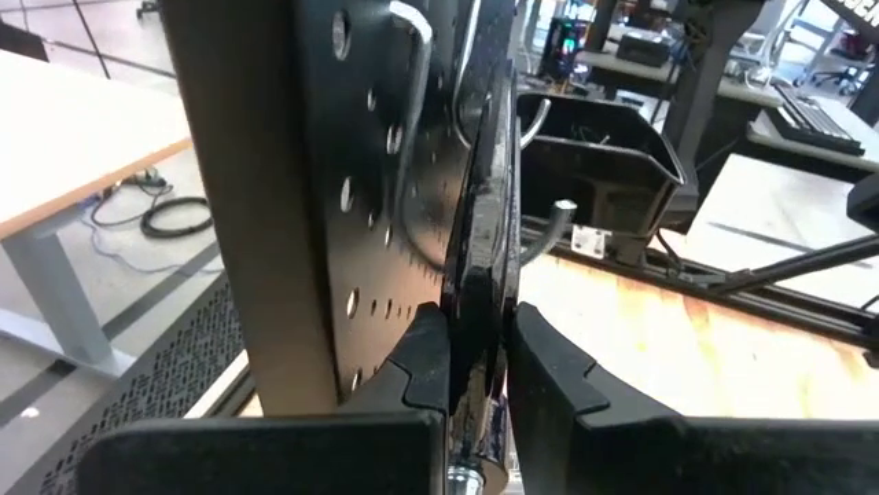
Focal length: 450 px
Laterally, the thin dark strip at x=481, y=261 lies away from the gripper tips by 2 mm to the left.
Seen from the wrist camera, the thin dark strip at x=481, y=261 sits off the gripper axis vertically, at 21 mm up.
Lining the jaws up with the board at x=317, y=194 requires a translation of 31 mm to the left and 39 mm up.
